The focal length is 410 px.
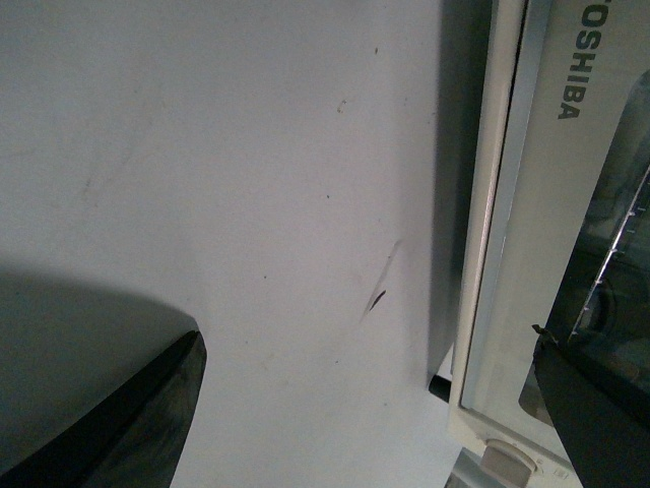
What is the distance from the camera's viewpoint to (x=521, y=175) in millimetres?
160

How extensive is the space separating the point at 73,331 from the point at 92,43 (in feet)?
0.16

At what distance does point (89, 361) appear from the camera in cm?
7.8

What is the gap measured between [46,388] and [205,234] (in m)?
0.04

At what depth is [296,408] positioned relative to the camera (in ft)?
0.50

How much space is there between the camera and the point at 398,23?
0.424 ft

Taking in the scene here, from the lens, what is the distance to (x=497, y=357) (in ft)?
0.78

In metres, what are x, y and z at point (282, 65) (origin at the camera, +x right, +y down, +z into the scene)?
(-0.010, -0.043, 0.094)

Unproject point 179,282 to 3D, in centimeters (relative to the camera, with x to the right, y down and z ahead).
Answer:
(-3.2, 0.7, 8.9)

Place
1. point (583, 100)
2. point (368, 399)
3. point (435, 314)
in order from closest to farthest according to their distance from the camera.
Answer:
point (583, 100) → point (368, 399) → point (435, 314)

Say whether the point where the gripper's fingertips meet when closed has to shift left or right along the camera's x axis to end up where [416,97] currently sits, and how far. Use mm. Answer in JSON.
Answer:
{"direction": "right", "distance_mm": 27}

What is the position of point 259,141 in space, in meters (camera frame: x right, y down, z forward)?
(-0.015, -0.025, 0.095)

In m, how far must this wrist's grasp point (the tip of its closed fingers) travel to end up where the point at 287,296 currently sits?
0.03

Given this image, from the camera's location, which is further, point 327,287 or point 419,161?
point 419,161

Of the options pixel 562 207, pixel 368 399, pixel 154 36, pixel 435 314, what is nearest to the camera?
pixel 154 36

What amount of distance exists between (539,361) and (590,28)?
0.323 feet

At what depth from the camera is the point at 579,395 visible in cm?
8.4

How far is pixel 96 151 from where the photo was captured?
67 mm

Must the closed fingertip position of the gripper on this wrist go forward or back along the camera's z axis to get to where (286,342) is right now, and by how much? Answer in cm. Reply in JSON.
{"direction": "forward", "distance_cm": 3.1}

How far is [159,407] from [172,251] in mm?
31

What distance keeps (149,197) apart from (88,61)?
0.03 meters

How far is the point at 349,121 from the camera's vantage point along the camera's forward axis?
0.404ft

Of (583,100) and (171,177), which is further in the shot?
(583,100)

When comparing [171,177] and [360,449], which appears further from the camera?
[360,449]

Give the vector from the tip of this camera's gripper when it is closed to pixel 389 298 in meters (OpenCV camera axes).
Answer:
(0.023, 0.002, 0.096)

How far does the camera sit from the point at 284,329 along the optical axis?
13.0 cm
